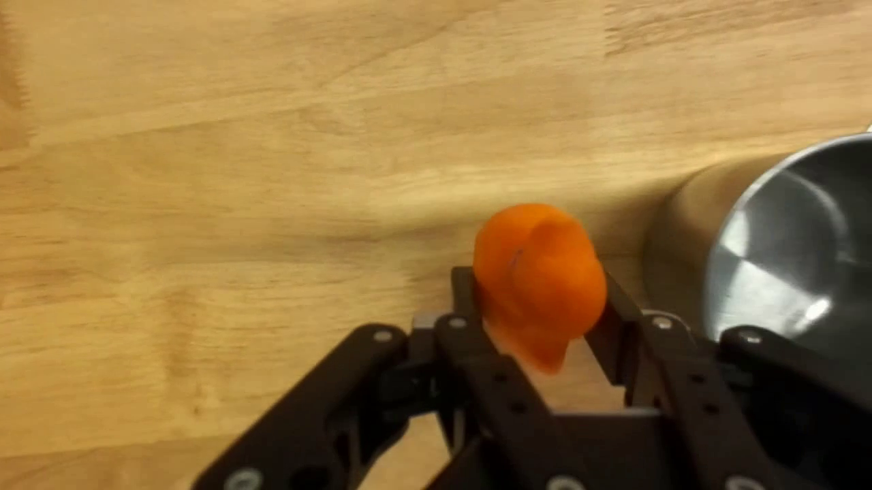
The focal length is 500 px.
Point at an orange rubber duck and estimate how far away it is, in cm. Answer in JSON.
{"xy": [537, 267], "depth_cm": 13.7}
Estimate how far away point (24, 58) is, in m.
0.234
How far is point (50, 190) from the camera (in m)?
0.241
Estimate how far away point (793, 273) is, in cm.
22.1
